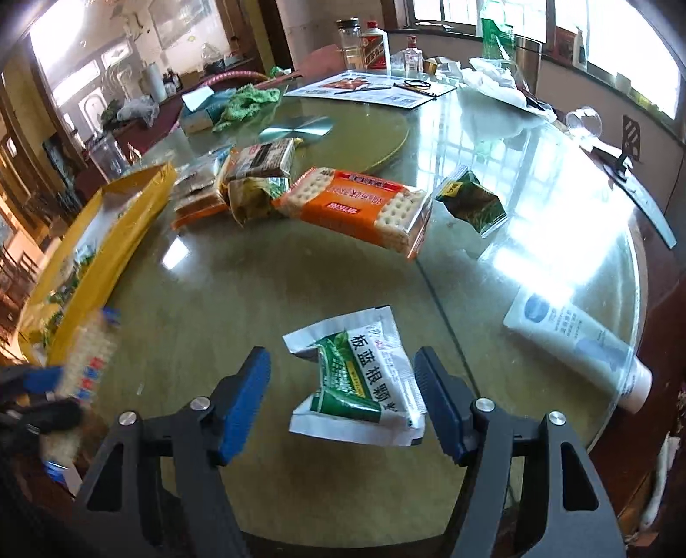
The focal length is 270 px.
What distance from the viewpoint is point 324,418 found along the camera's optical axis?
0.348ft

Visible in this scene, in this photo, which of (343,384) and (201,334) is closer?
(343,384)

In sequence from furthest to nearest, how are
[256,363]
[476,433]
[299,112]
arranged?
[299,112] > [256,363] > [476,433]

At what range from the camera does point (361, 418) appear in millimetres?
106

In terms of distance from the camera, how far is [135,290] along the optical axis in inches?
9.68

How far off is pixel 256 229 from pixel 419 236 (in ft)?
0.539

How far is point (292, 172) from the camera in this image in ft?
0.929

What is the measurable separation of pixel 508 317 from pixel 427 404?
11.6 cm

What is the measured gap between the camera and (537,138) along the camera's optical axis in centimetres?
29.2

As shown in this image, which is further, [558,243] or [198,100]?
[198,100]

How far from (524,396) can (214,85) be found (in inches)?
68.69

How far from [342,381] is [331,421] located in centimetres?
1.9

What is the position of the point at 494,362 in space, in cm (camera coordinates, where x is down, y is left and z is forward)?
(5.5, -10.2, 15.3)

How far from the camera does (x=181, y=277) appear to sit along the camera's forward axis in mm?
242

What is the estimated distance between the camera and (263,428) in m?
0.153

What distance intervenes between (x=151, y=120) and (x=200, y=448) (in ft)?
5.114

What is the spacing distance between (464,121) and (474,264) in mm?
269

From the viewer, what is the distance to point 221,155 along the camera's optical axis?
0.258m

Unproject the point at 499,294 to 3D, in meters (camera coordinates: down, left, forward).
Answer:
(0.011, -0.119, 0.179)

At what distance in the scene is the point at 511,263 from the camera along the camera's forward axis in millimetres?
191

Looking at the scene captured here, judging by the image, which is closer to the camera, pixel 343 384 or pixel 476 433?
pixel 476 433

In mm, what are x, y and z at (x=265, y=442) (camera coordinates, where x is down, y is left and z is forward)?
(108, 51, 148)

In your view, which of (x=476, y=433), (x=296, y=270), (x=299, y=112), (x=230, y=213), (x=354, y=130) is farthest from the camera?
(x=299, y=112)
